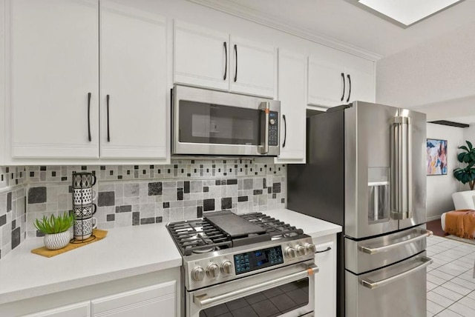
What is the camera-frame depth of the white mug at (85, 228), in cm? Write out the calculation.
Opposite edges: (73, 227), (96, 227)
Real span parallel to the image plane ~ 13.1 cm
Span in pixels = 96 - 73 = 23 px
Focal length ~ 230 px
Distance = focal length * real span / span in pixels = 230 * 13.1 / 23 = 131.0 cm
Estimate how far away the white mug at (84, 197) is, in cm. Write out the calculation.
Opposite edges: (73, 196), (94, 196)
Real span parallel to the image plane ~ 12.2 cm
Span in pixels = 94 - 73 = 21 px
Distance = focal length * real span / span in pixels = 230 * 12.2 / 21 = 133.6 cm
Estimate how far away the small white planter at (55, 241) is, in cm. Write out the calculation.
Opposite edges: (43, 243), (71, 238)
Real span parallel to the image plane ~ 14.2 cm
Span in pixels = sqrt((71 - 43)**2 + (243 - 238)**2) = 28 px
Distance = focal length * real span / span in pixels = 230 * 14.2 / 28 = 116.6 cm
